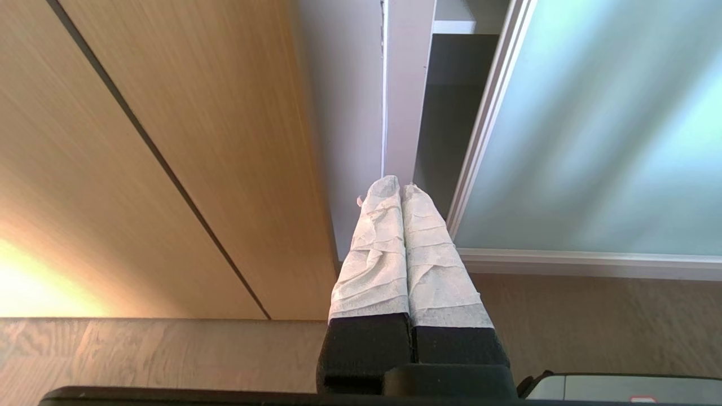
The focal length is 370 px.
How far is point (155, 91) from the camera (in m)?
0.294
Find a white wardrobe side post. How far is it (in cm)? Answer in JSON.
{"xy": [404, 101], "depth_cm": 45.9}
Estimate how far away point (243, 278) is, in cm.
57.6
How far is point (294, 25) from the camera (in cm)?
26.1
